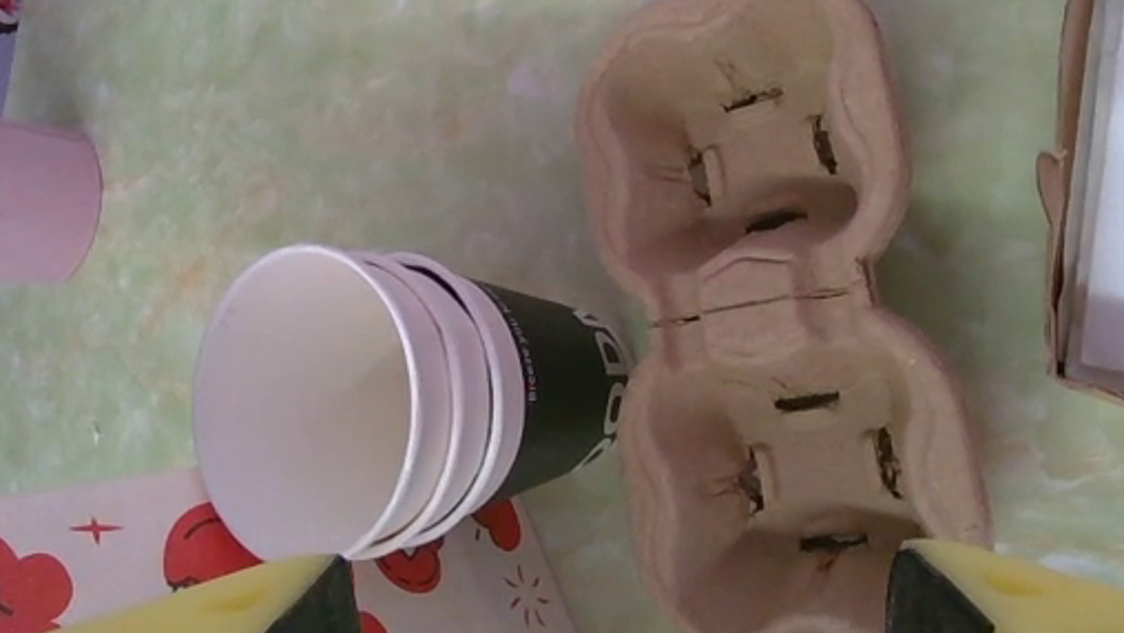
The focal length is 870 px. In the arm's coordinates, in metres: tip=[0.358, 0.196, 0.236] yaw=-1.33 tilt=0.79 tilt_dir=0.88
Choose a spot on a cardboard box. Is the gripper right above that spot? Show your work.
Cardboard box: at (1067, 184)
Going straight down, the gripper lands at: (936, 470)
Error right in the image ≈ 0.038 m
Error up in the image ≈ 0.075 m
Image right, in the arm's axes = (cos(yaw), sin(yaw)) = (cos(-1.33), sin(-1.33)) = (0.238, -0.971)
Image up, in the arm's axes = (-sin(yaw), cos(yaw)) = (0.971, 0.238)
Move = error right * image right + error up * image up = 0.038 * (0.238, -0.971) + 0.075 * (0.971, 0.238) = (0.082, -0.019) m
New position = tip + move = (0.358, 0.196) + (0.082, -0.019) = (0.440, 0.177) m
Length of the move = sqrt(0.082^2 + (-0.019)^2) = 0.084 m
Lined up (within 0.02 m)? 0.084 >= 0.02, so no
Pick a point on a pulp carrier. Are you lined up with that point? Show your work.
Pulp carrier: at (777, 271)
Going straight down, the gripper lands at: (936, 470)
Error right in the image ≈ -0.041 m
Error up in the image ≈ 0.057 m
Image right, in the arm's axes = (cos(yaw), sin(yaw)) = (cos(-1.33), sin(-1.33)) = (0.238, -0.971)
Image up, in the arm's axes = (-sin(yaw), cos(yaw)) = (0.971, 0.238)
Move = error right * image right + error up * image up = -0.041 * (0.238, -0.971) + 0.057 * (0.971, 0.238) = (0.046, 0.053) m
New position = tip + move = (0.358, 0.196) + (0.046, 0.053) = (0.404, 0.249) m
Length of the move = sqrt(0.046^2 + 0.053^2) = 0.070 m
Lined up (within 0.02 m)? 0.070 >= 0.02, so no
